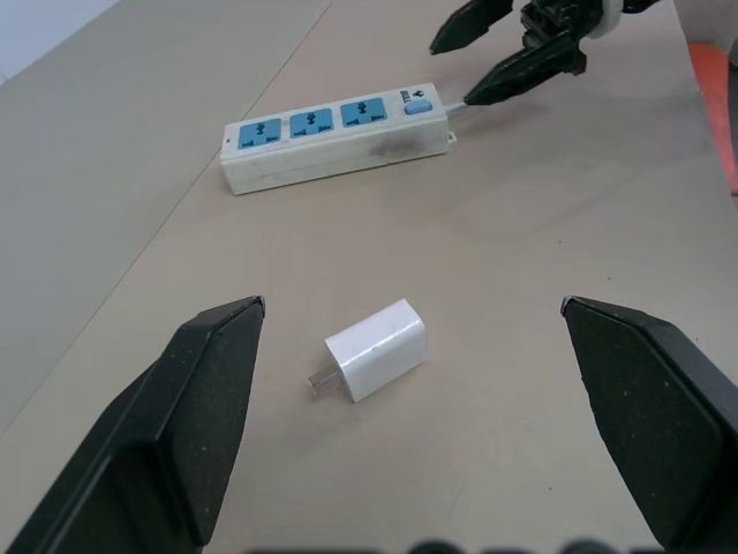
Does the width of the power strip at (388, 127) fall short of 4 cm? Answer yes or no.
Answer: no
Work out the camera-relative left/right, up/down and forward/back move that takes the power strip at (388, 127) to the spot where the blue switch at (416, 106) is. (in cm) Count right and down and forward as positive.
Answer: 2, -2, 0
